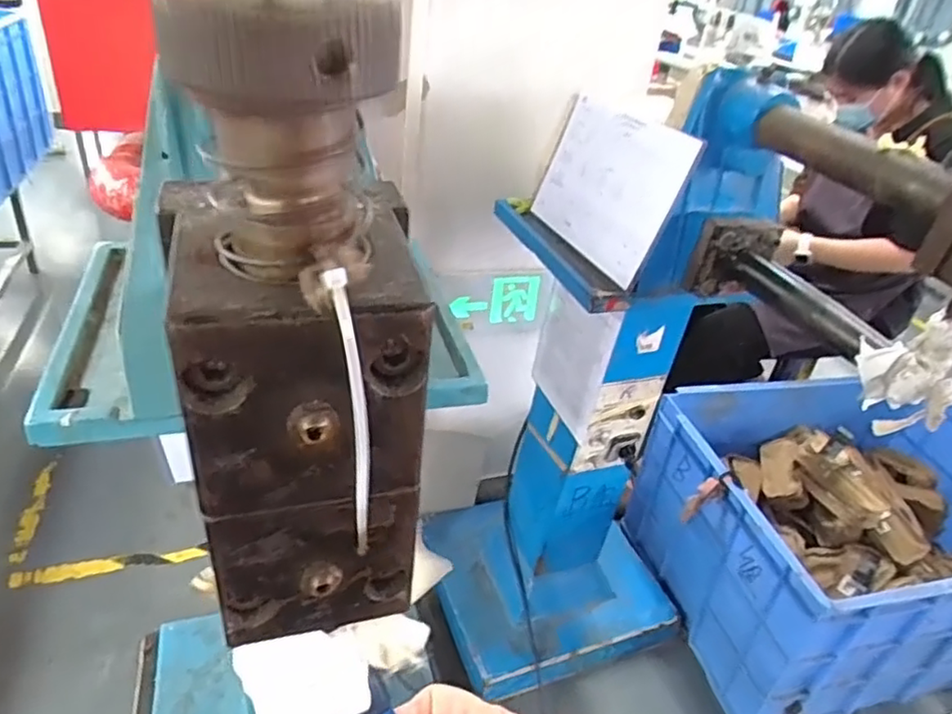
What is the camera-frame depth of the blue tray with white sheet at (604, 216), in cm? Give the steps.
Edge pixels: (661, 124), (582, 305)
True size across the line of sight ≈ 27.3 cm
Size in pixels = √((661 - 582)² + (305 - 124)²) = 197 px
Focal length ≈ 650 px
Distance = focal length × true size / size in pixels = 650 × 27.3 / 197 = 90.1 cm
